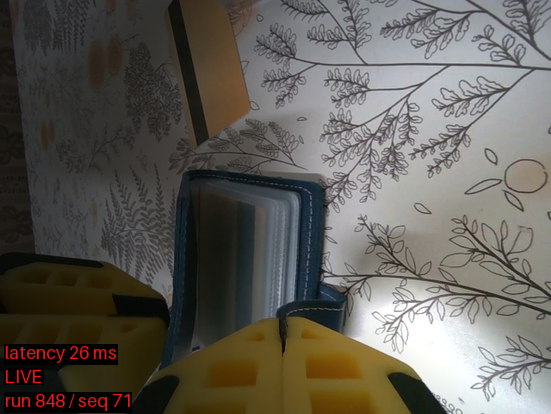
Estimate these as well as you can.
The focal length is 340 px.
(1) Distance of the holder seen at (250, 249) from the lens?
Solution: about 5.4 inches
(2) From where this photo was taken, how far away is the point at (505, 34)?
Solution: about 3.4 inches
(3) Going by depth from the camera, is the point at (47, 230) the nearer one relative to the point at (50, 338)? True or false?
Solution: false
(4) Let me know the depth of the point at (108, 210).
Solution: about 11.8 inches
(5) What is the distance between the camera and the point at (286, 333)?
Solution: about 3.1 inches
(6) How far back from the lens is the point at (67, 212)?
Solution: about 15.6 inches
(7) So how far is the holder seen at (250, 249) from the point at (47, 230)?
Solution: about 18.5 inches
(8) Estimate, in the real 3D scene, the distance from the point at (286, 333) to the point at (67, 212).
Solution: about 15.9 inches
